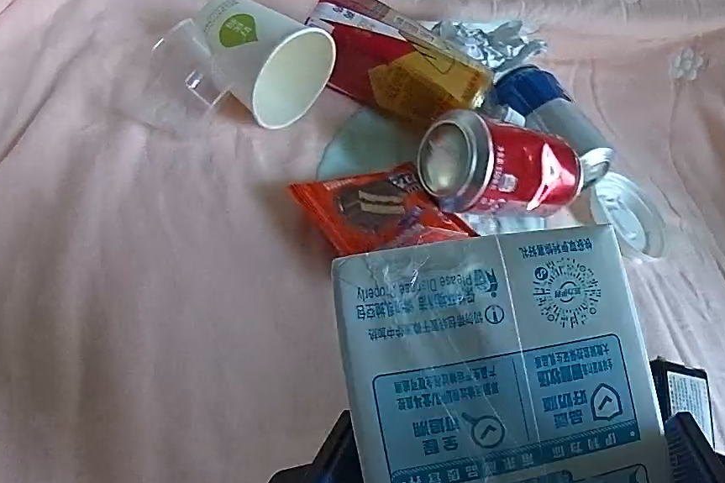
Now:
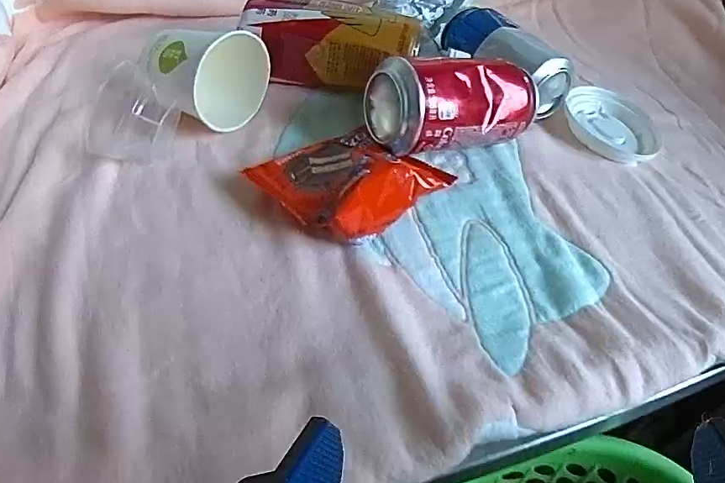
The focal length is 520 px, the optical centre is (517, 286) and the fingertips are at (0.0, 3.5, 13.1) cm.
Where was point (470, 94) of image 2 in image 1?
[529, 170]
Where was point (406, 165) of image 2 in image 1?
[452, 225]
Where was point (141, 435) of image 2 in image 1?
[153, 469]
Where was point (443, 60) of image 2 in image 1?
[512, 127]
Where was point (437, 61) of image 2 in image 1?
[508, 128]
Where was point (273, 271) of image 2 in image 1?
[307, 310]
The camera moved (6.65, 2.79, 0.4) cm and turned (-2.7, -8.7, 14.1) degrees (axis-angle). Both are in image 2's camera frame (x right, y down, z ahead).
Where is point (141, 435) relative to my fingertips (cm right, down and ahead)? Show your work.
Match in image 1: (153, 469)
Lens distortion: too large to triangulate
Estimated depth ≈ 17.2 cm
Right of the camera ≈ -16.1 cm
Down from the camera ≈ 6.4 cm
From the fingertips = (right, down, depth) - fingertips = (-16.1, 6.4, 17.2) - (0.0, 3.5, 13.1) = (-16.1, 2.9, 4.1) cm
If I closed now, would that point be between the fingertips? no
